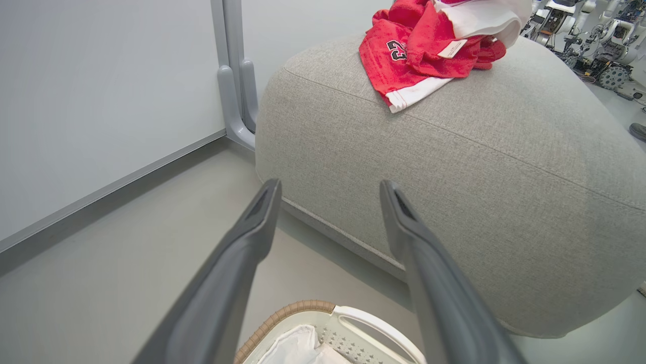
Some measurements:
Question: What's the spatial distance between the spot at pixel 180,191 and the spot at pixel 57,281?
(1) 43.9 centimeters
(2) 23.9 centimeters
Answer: (2)

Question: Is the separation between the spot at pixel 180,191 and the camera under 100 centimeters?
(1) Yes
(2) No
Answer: (1)

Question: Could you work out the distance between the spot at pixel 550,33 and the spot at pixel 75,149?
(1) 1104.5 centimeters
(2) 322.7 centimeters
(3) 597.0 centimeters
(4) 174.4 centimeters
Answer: (2)

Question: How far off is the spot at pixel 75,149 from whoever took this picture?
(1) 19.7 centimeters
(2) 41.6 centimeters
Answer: (2)

